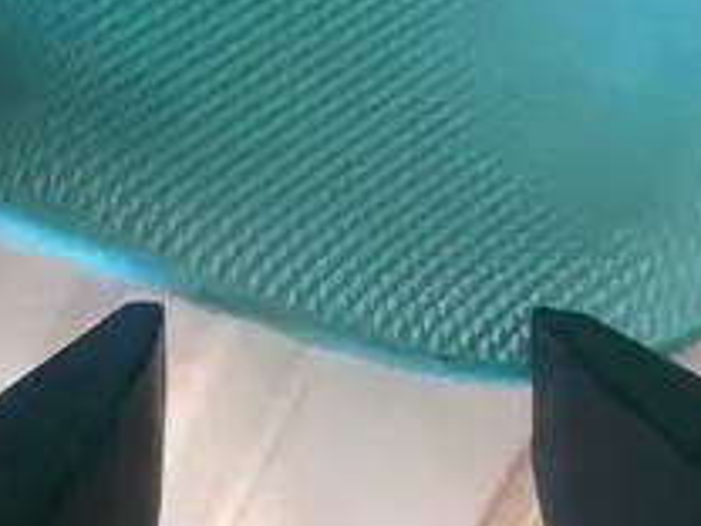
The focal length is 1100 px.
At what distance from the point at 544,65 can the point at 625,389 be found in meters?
0.055

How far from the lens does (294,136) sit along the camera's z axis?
12.4 centimetres

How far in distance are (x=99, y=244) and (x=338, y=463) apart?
4.1 cm

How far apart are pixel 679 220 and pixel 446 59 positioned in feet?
0.125

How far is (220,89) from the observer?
0.395 feet

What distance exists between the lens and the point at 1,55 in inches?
4.44

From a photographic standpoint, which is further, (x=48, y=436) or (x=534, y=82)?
(x=534, y=82)

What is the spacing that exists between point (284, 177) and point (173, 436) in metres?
0.034

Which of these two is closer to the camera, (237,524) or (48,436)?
(48,436)

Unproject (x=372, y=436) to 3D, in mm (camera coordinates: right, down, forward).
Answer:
(2, 21, 139)

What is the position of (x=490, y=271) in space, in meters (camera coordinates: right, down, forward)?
(0.017, 0.001, 0.136)

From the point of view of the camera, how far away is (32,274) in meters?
0.122

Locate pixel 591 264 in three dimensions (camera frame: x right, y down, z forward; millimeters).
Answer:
(30, 0, 140)

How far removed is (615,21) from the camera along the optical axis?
133 mm

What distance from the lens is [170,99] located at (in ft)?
0.390

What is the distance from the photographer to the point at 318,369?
0.135 meters

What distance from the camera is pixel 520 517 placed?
0.148m

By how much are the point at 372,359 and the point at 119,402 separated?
0.057 meters

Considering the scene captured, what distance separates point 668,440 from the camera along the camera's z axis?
0.079 metres

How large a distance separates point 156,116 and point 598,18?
55 mm
